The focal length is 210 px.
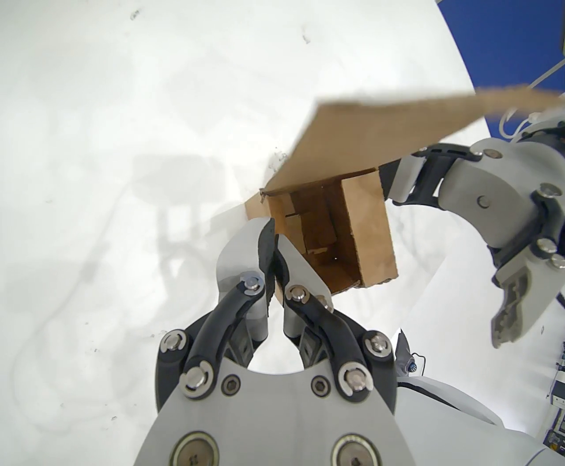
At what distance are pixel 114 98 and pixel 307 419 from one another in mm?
224

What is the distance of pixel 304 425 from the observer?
0.050 metres

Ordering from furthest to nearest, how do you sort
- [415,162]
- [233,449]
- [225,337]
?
[415,162] > [225,337] > [233,449]

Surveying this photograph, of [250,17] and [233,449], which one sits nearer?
[233,449]

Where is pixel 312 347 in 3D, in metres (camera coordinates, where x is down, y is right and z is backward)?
(0.041, 0.014, -0.079)

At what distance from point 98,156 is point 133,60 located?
0.081 meters

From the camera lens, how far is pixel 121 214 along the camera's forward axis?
0.520ft

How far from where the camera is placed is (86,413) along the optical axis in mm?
153

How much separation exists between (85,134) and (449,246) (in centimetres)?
47.3

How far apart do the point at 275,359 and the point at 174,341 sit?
177mm

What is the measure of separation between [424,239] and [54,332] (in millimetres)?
423

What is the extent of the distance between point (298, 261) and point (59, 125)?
0.634 feet

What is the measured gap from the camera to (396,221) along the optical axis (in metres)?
0.279

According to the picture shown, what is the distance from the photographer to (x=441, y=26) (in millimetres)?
303

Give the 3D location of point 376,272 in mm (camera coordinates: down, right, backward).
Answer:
(21, 63, -131)

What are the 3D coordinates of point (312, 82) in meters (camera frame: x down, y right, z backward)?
(-0.165, 0.040, -0.217)

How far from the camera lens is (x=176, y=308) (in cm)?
17.8

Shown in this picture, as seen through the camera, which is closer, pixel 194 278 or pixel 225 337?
pixel 225 337

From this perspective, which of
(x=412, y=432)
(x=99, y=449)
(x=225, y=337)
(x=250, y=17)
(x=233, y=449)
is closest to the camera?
(x=233, y=449)

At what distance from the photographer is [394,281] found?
28.6 centimetres

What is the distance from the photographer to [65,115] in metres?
0.139

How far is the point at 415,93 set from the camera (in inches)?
11.08

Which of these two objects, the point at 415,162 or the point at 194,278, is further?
the point at 194,278
